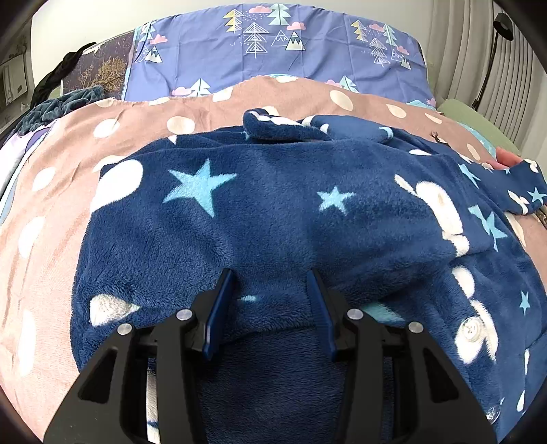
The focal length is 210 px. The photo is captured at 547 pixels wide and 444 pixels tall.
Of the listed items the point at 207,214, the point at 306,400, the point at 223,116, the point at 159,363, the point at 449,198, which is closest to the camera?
the point at 159,363

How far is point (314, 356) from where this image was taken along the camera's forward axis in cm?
8.4

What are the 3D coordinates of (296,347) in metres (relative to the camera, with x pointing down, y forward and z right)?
(0.060, 0.088, 0.011)

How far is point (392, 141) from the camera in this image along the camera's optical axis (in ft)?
0.716

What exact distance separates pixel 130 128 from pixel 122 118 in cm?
7.7

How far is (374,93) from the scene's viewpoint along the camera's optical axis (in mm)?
724

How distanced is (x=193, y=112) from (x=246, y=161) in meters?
0.420

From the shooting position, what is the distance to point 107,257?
96 mm

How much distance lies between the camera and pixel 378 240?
112 mm

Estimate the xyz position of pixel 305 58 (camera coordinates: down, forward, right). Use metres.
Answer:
(-0.676, 0.669, 0.133)

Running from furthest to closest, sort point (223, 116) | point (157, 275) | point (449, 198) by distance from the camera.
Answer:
point (223, 116), point (449, 198), point (157, 275)

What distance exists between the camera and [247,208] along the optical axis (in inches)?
5.06

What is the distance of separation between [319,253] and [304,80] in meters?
0.545

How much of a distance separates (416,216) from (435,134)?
0.552 metres

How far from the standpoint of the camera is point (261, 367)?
0.082m

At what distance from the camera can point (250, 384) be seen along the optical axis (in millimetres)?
77

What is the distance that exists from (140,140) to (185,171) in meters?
0.310

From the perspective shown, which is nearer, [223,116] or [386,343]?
[386,343]

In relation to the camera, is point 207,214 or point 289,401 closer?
point 289,401

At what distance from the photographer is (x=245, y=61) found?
2.116ft

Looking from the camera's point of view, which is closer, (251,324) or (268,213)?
(251,324)

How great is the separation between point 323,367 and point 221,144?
0.187 meters

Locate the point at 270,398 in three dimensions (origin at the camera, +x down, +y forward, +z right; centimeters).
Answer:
(8.2, 7.1, -0.1)
